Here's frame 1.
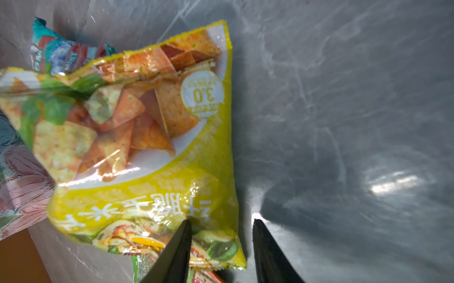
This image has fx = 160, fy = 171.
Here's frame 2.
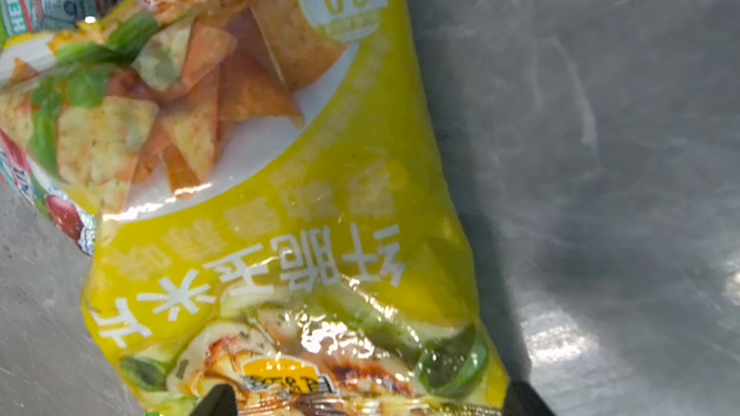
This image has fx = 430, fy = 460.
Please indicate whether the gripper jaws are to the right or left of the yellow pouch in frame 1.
right
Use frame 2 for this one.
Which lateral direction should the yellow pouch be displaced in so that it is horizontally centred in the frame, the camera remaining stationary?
right
